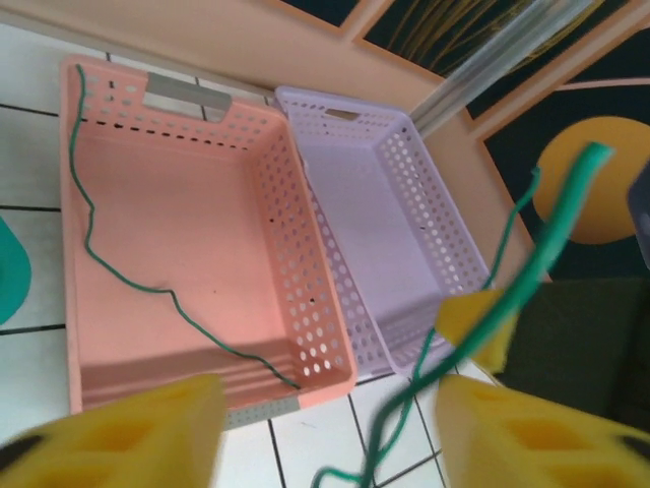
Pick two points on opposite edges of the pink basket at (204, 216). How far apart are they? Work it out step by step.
Real size ~ 20.8 cm
Opposite edges: (64, 245), (319, 234)
Size in pixels = sqrt((319 - 64)**2 + (245 - 234)**2) = 255 px
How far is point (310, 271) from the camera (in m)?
0.39
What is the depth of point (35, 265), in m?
0.31
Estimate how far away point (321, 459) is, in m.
0.38
